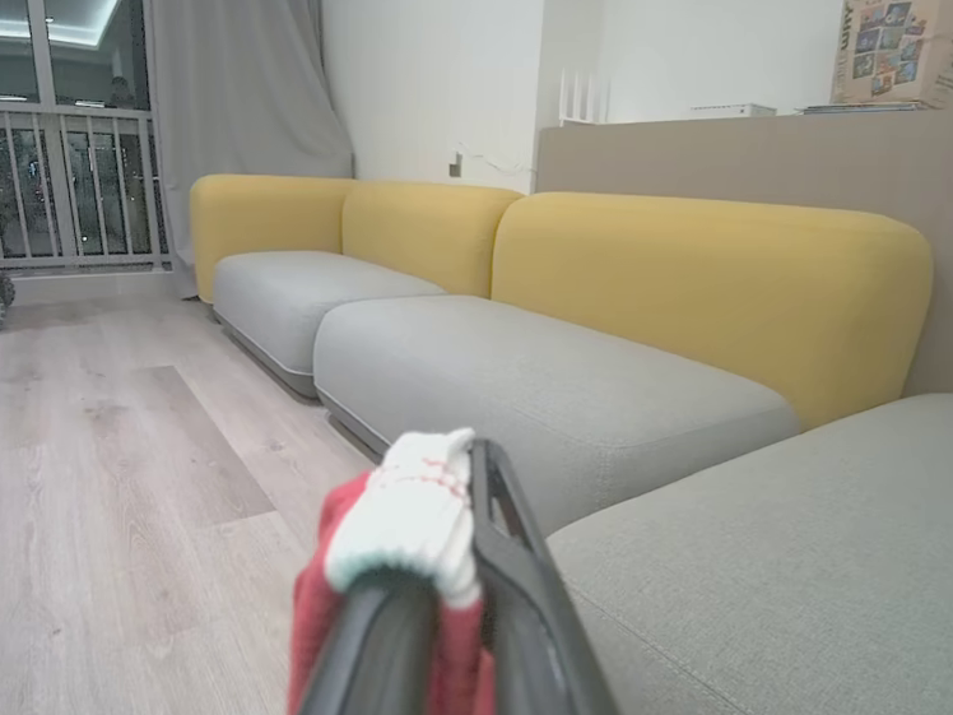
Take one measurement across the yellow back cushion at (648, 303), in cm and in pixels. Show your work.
Actual size ≈ 115.3 cm
Opposite edges: (492, 290), (920, 327)
Size in the image = √((920 - 492)² + (327 - 290)²) = 430 px
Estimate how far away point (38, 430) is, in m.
1.632
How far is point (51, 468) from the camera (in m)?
1.445
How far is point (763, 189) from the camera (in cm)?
152.2
